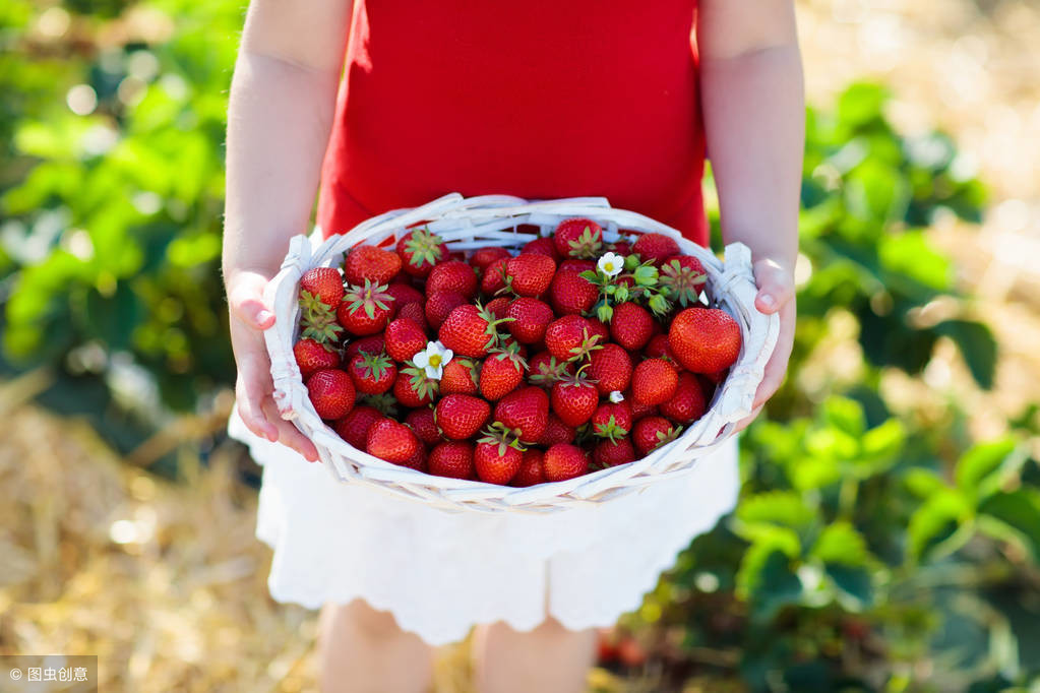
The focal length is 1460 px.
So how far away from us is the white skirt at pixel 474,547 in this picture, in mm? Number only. 1011
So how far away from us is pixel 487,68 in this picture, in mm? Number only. 924
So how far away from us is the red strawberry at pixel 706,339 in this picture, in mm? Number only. 889
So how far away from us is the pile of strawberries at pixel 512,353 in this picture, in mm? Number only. 912
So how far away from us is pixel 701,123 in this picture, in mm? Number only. 1002
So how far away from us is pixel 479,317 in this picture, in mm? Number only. 907
